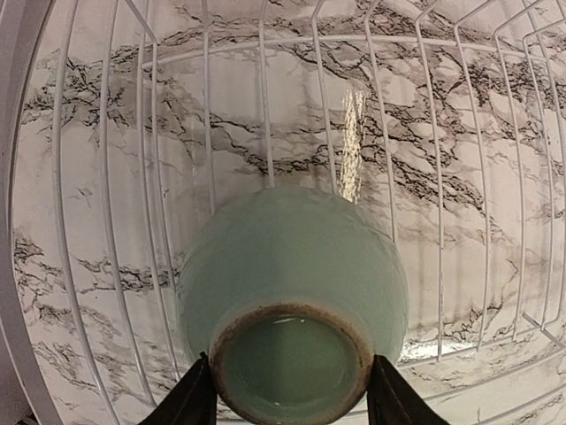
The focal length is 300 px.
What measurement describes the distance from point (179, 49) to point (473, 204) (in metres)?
0.22

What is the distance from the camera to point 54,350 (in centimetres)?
18.4

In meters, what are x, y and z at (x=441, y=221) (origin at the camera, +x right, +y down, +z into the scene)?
(0.097, 0.002, 0.172)

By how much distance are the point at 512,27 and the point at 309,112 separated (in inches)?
7.62

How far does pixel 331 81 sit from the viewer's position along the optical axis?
168 mm

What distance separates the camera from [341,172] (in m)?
0.17

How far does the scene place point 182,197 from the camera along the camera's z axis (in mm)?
174

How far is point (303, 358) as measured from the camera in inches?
3.38

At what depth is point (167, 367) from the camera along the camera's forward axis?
0.597ft

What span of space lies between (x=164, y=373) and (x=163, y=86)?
0.20 m

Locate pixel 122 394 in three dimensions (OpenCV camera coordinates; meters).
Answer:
(-0.133, 0.141, 0.185)

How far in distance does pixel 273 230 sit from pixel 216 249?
0.02m

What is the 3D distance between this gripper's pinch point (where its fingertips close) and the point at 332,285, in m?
0.03

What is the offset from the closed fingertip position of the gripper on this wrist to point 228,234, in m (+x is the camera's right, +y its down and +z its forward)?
(-0.024, -0.047, 0.020)

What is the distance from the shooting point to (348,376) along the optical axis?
0.09 meters

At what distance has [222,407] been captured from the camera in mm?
183

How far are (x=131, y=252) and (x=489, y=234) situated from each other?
0.24 meters

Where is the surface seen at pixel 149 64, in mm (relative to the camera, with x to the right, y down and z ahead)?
(-94, -104, 169)

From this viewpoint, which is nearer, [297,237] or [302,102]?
[297,237]

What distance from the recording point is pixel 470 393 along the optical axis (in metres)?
0.18

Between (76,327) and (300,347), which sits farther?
(76,327)

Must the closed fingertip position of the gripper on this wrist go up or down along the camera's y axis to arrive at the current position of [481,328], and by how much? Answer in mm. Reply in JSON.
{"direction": "down", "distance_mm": 27}

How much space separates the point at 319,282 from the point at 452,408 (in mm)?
199

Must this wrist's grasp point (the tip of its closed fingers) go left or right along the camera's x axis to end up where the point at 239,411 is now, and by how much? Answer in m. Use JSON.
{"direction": "left", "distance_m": 0.017}
